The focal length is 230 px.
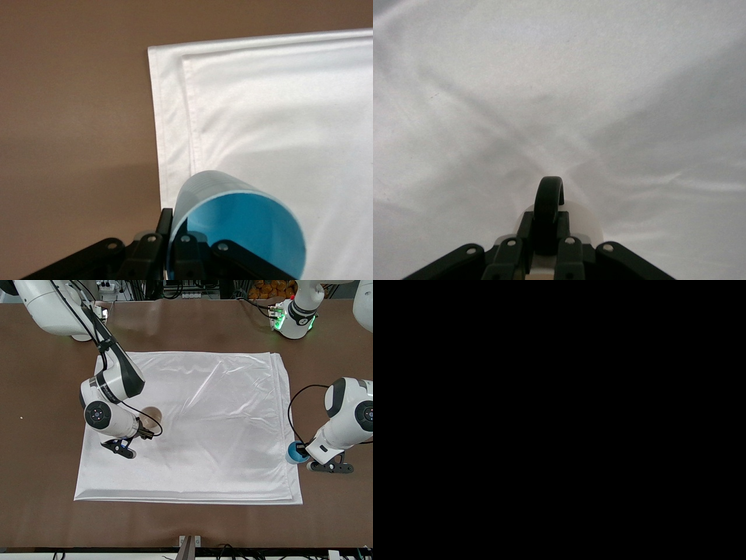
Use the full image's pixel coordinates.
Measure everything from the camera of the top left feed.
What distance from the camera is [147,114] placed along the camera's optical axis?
302 millimetres

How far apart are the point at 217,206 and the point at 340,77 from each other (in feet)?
0.79

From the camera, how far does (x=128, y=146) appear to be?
0.31 m

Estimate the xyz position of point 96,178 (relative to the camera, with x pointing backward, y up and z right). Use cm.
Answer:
(-31.0, -4.9, -12.6)

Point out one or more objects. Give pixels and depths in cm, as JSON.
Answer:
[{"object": "cup", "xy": [239, 230], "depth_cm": 18.8}]

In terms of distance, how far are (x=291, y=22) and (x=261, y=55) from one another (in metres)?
0.06

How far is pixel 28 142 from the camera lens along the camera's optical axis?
1.006ft

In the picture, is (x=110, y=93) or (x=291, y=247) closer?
(x=291, y=247)

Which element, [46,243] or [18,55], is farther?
[46,243]

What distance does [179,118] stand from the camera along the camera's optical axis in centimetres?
30.1

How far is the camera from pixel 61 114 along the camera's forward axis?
0.30 metres

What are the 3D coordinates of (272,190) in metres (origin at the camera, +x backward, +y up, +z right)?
(-0.307, -0.066, 0.115)

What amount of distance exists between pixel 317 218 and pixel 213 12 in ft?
1.02

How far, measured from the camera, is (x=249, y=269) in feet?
0.31

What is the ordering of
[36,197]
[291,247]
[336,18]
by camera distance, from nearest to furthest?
[291,247] → [336,18] → [36,197]

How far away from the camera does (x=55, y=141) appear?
30.6 cm

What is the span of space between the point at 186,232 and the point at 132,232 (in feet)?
0.71

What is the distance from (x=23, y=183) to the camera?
311 millimetres
